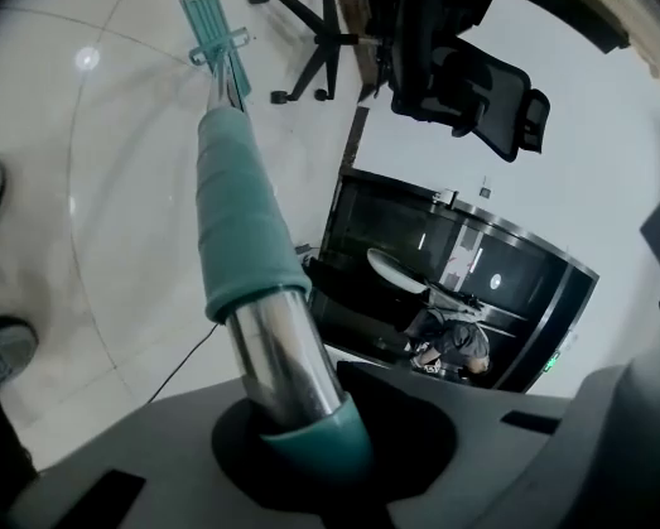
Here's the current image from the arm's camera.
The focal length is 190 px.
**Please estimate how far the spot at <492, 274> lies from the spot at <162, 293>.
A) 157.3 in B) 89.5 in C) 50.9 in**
B

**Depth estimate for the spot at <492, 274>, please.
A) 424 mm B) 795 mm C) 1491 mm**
C

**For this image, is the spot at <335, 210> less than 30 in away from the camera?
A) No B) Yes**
A

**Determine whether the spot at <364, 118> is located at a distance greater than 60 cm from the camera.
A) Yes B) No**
A

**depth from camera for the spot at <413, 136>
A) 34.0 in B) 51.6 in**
B

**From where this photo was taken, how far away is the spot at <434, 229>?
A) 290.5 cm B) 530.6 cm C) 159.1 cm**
C

